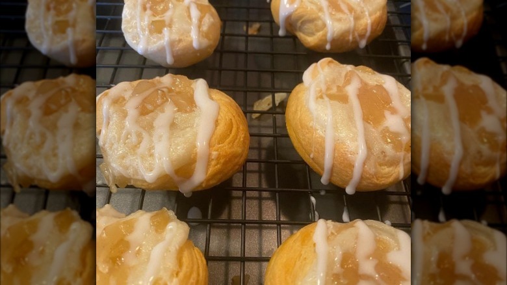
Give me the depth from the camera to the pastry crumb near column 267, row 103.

Approximately 32.3 cm.

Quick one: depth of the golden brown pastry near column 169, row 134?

Approximately 25.8 cm.

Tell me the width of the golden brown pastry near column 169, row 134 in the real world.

Approximately 7.6 cm.

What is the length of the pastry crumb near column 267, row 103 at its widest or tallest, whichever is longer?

Approximately 2.5 cm.

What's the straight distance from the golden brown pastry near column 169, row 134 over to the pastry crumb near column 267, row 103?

Approximately 8.3 cm.

